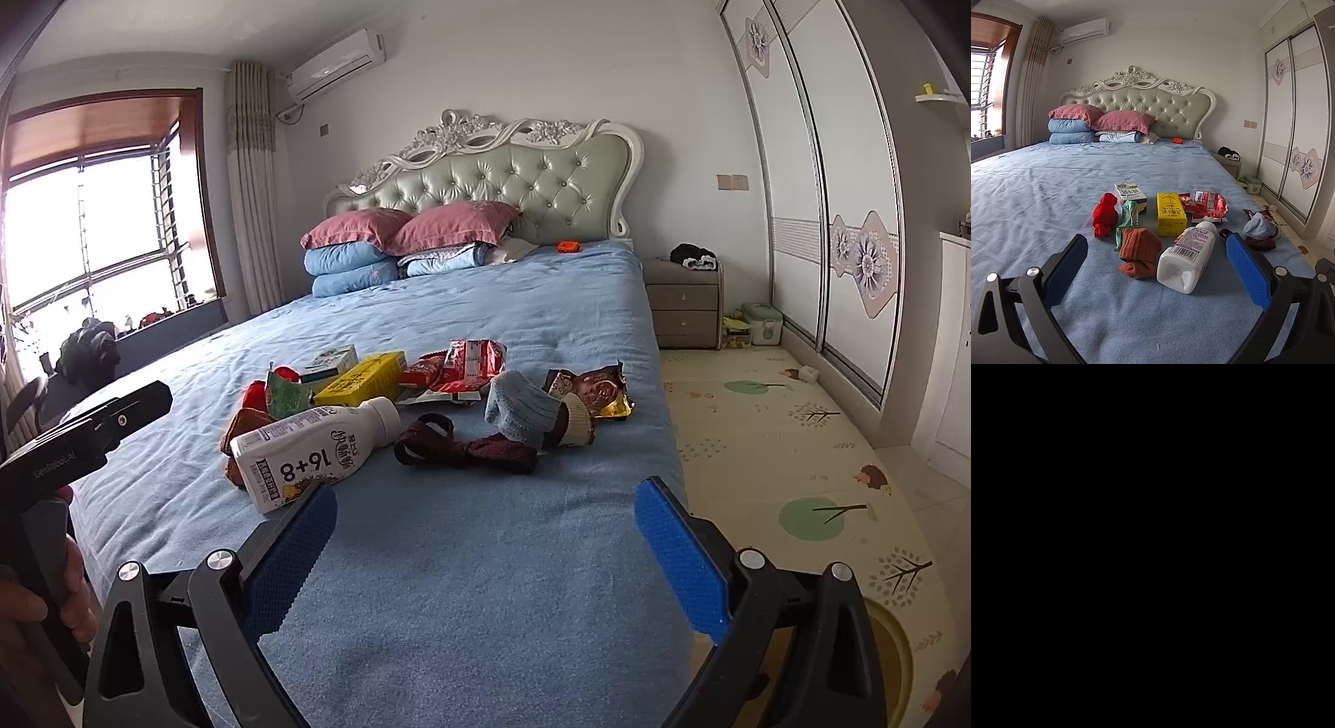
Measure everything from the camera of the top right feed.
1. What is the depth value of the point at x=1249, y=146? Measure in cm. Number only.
202.8
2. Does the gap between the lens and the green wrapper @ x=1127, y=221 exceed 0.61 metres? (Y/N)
N
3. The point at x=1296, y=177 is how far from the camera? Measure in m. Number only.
1.249
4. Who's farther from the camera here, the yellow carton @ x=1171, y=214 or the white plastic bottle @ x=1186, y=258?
yellow carton
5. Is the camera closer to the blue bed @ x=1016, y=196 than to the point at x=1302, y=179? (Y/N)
Y
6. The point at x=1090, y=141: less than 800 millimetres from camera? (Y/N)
N
